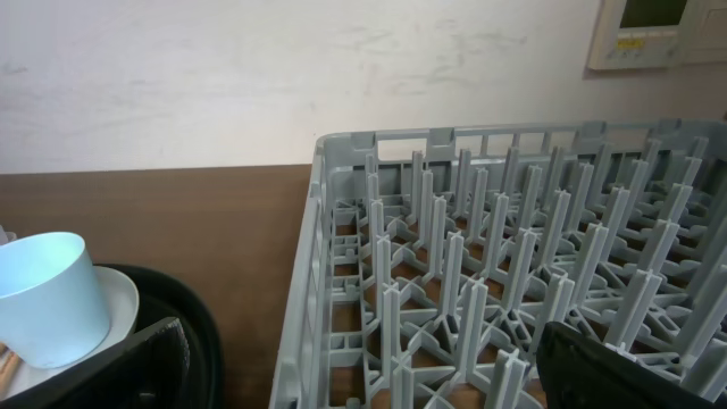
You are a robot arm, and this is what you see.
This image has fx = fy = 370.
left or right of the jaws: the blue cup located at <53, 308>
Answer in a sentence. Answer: To bring the tool in line with the blue cup located at <53, 308>, nudge it left.
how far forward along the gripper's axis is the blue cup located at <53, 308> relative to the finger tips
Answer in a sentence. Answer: Ignoring sideways offset, the blue cup located at <53, 308> is ahead of the fingertips along the gripper's axis by 5.0 in.
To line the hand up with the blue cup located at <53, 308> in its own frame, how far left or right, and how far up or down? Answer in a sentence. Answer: It's 8.4 in to the left and 3.9 in down in the gripper's frame.
